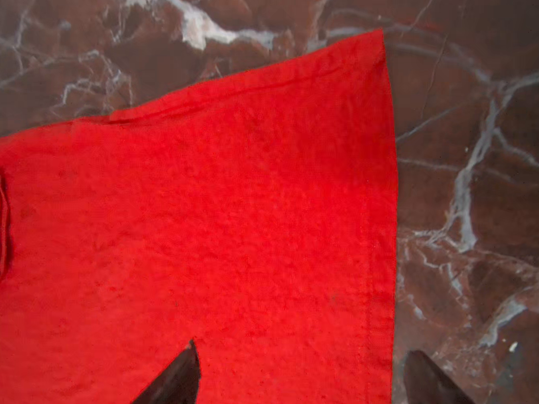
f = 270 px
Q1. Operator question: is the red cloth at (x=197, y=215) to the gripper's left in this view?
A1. yes

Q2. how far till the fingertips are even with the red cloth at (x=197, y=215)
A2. Roughly 10.0 centimeters.

